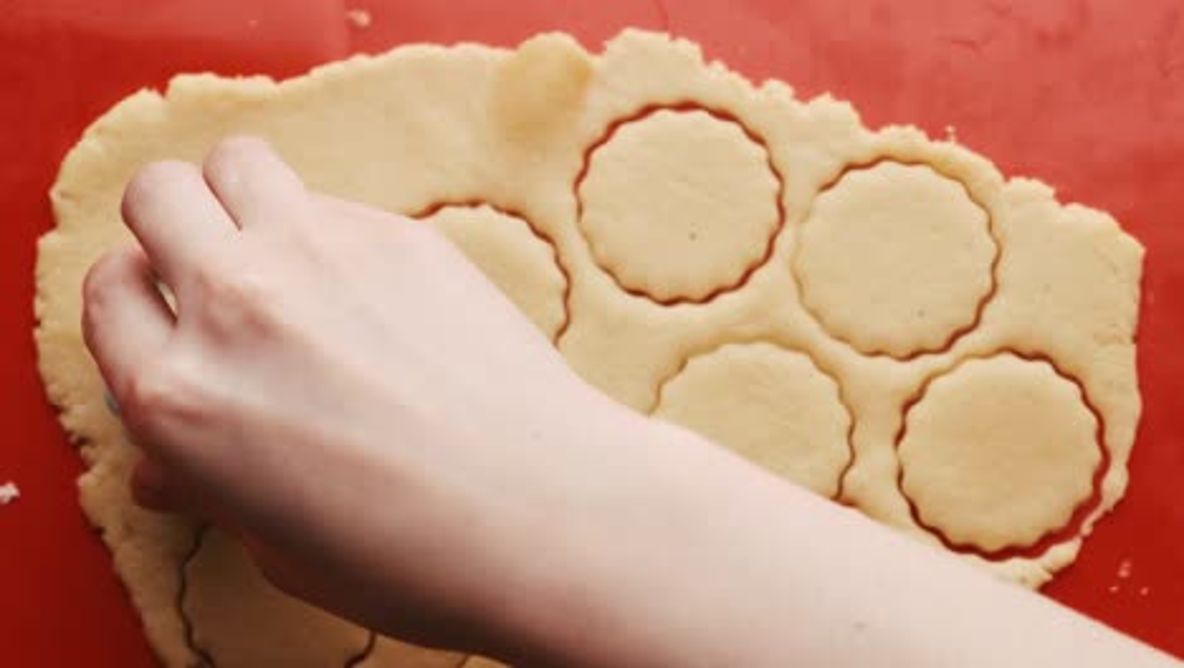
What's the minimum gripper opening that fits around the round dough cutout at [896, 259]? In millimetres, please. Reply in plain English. I'd put it at 54 mm.
